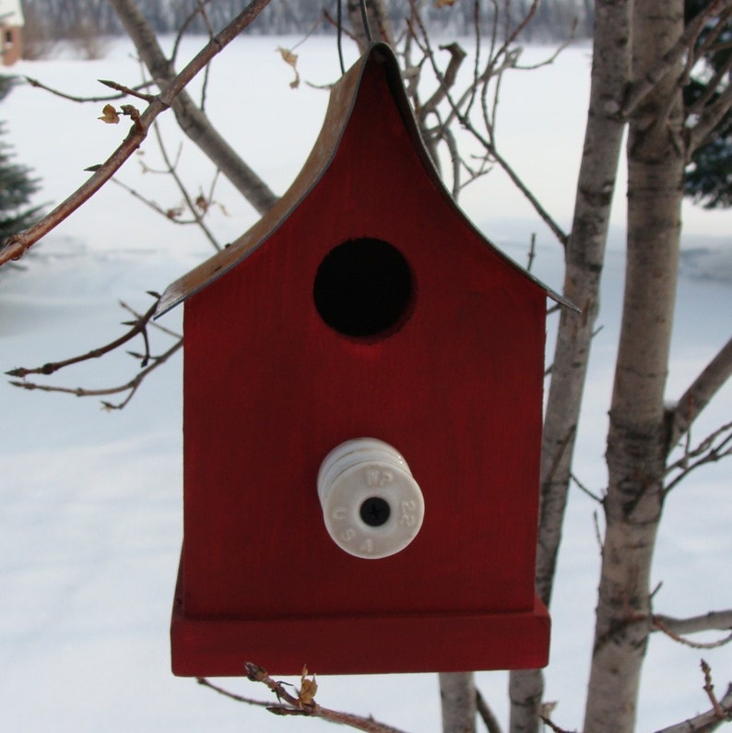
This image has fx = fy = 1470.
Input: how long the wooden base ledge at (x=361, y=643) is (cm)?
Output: 14.7 cm
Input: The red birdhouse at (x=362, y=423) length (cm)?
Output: 24.1 cm
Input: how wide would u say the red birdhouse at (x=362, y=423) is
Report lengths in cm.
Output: 13.5 cm
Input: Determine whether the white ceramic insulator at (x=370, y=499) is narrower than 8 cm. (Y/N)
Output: Y
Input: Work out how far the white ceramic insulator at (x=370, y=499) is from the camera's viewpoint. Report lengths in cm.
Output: 53.4 cm
